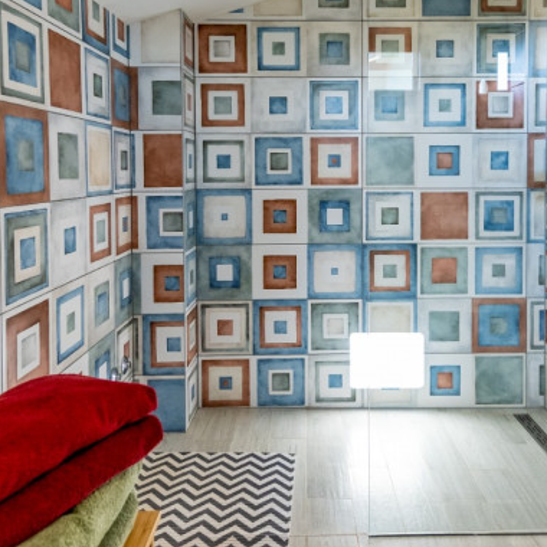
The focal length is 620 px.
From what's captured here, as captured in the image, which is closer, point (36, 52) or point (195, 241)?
point (36, 52)

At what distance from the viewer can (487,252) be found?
2060mm

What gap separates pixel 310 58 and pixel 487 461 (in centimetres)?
184

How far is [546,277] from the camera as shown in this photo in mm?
2028

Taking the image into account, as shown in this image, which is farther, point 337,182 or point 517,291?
point 337,182

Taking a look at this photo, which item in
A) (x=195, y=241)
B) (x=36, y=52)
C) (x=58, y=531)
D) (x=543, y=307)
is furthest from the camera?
(x=195, y=241)

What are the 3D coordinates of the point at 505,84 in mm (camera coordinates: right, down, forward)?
(726, -591, 1859)

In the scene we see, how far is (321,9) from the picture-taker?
9.05ft

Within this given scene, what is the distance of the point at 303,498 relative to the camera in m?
2.23

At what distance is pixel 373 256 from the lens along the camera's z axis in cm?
245

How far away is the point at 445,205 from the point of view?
2.05 metres

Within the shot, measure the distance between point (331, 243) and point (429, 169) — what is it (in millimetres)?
950

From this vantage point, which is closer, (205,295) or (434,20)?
(434,20)

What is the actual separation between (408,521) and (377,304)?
27.2 inches

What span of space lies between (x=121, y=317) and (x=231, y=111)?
1.07 metres

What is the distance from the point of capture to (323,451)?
2.58m

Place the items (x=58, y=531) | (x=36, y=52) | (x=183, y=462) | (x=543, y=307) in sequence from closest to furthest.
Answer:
(x=58, y=531) → (x=36, y=52) → (x=543, y=307) → (x=183, y=462)

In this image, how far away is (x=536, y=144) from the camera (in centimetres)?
192

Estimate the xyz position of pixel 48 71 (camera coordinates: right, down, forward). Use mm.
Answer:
(-679, -611, 1826)

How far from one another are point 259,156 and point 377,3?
1.10m

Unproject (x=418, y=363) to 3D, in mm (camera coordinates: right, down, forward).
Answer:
(486, 298, 2089)

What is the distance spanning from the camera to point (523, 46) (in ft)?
5.99

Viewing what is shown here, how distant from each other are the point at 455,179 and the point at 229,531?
1.35 m
